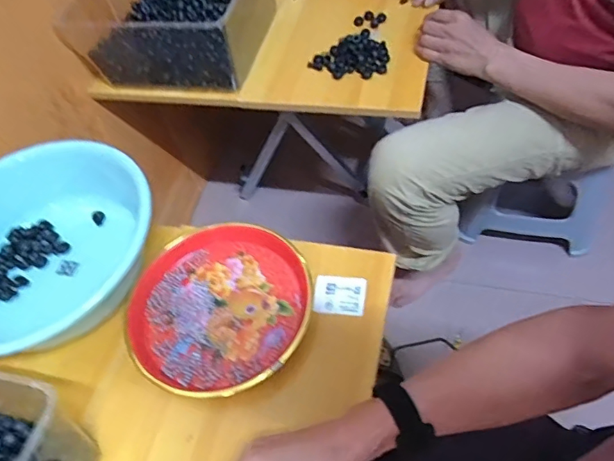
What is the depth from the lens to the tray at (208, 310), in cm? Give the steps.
Opposite edges: (127, 309), (311, 309)
True size across the line of sight ~ 22.2 cm
Apparent size = 311 - 127 = 184 px
Focal length ~ 510 px
Depth = focal length * true size / apparent size = 510 * 22.2 / 184 = 61.5 cm
